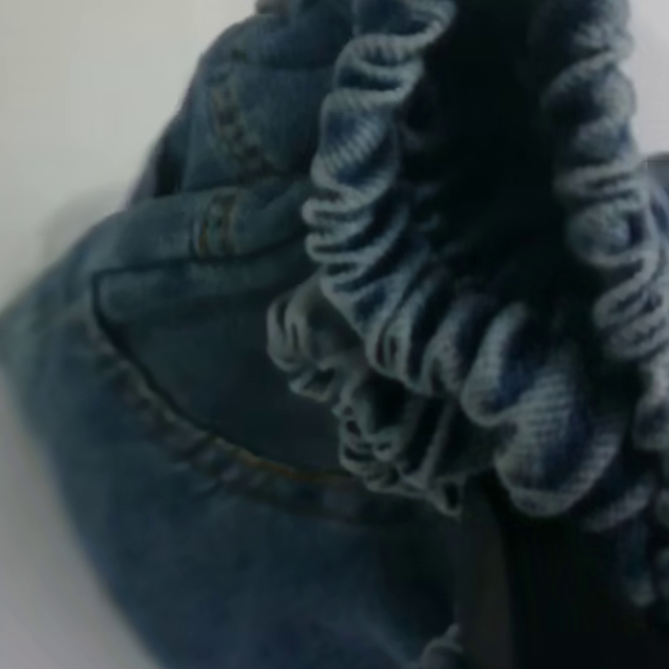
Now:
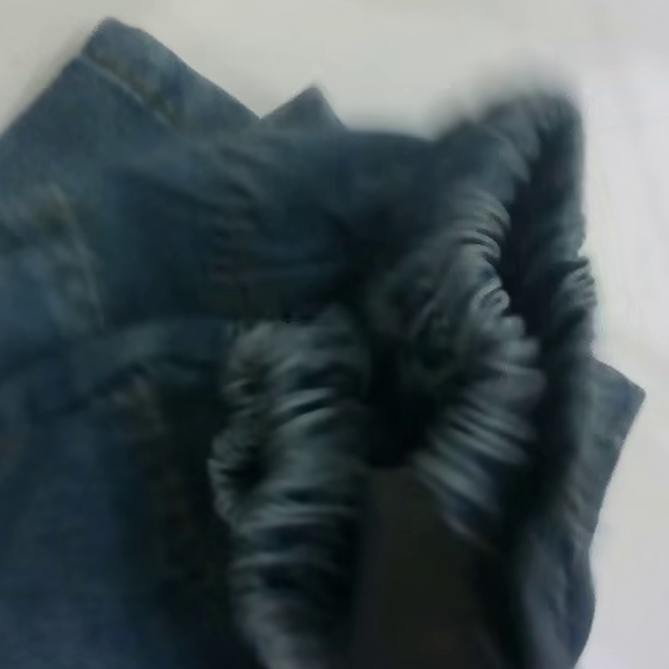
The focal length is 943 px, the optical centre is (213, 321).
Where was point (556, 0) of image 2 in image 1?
out of view
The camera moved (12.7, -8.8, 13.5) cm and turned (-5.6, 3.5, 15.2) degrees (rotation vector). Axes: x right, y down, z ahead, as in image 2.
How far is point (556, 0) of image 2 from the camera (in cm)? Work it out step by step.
Match in image 1: out of view, so can't triangulate
Depth by eye ≈ 29.7 cm
